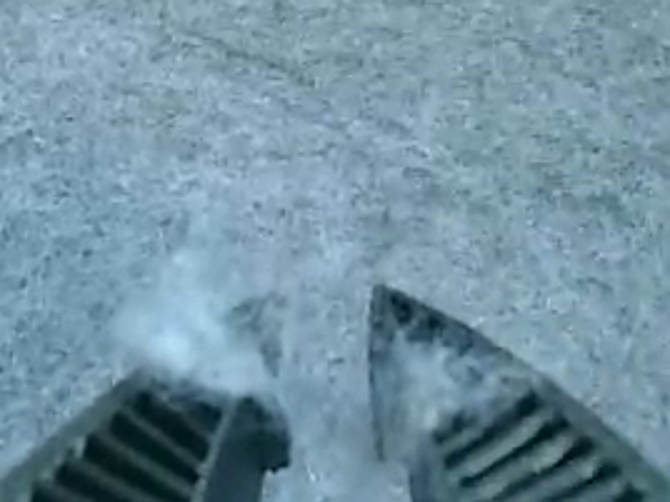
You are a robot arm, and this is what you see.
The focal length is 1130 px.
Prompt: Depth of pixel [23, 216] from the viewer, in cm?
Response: 22 centimetres

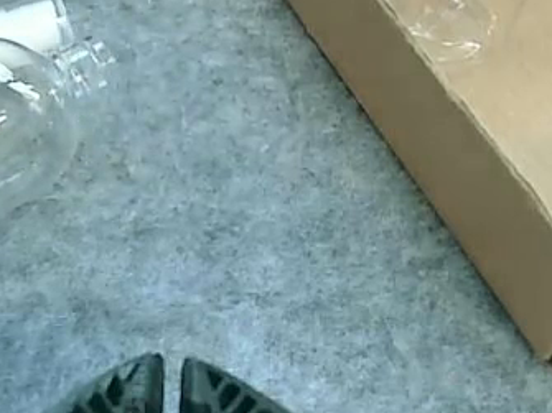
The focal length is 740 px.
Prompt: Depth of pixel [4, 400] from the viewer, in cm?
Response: 17 centimetres

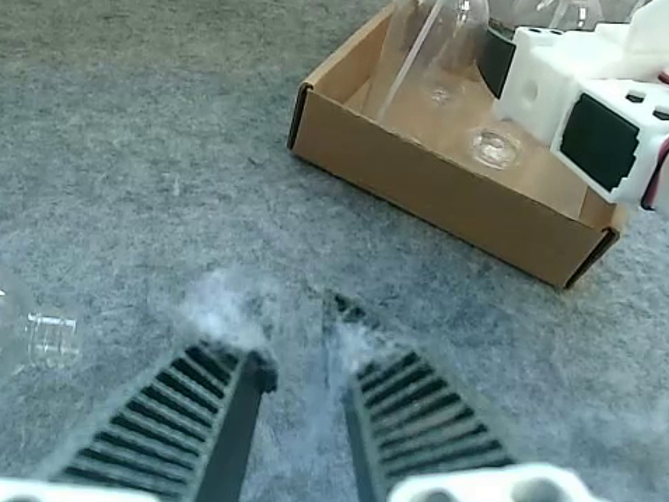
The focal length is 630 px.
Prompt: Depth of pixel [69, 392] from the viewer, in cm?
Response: 21 centimetres

